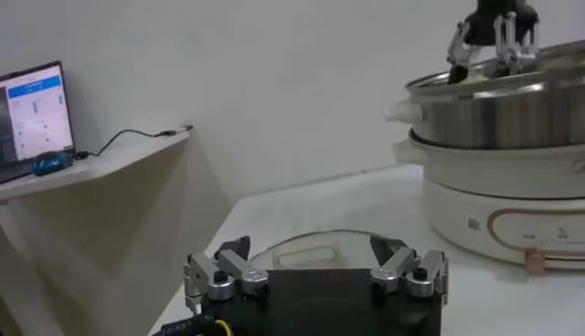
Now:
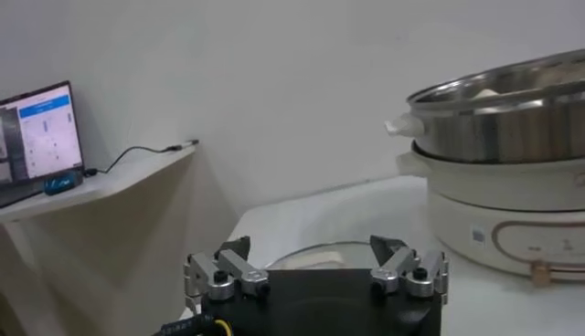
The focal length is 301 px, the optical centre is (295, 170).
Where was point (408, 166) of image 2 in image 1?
[405, 153]
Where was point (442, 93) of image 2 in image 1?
[441, 82]
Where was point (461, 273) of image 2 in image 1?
[454, 261]
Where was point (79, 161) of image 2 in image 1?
[69, 143]
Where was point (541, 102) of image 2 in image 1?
[541, 86]
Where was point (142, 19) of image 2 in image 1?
out of view
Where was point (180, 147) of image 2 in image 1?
[174, 132]
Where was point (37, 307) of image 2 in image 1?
[25, 292]
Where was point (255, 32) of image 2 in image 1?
[253, 16]
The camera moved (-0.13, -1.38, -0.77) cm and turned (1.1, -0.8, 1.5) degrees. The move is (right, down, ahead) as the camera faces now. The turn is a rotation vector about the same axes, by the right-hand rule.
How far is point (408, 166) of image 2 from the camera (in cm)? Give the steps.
In image 1: (405, 153)
Lens distortion: small
Corrected for the turn = (405, 153) rotated by (-1.1, 0.8, -1.5) degrees = (409, 156)
Parallax in y = 156 - 166 = -10 px
Pixels from centre = 156 - 170 = -14 px
Depth = (focal length × move down - pixels from centre × move ahead) / parallax = (301 × (-1.38) - (-14) × (-0.77)) / (-10) = (-415.38 - 10.78) / (-10) = -426.16 / (-10) = 42.6 cm
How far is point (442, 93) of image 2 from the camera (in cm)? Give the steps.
In image 1: (441, 82)
Lens distortion: small
Corrected for the turn = (441, 82) rotated by (-1.1, 0.8, -1.5) degrees = (443, 84)
Parallax in y = 84 - 93 = -9 px, too small to triangulate
Depth by eye ≈ 51.1 cm
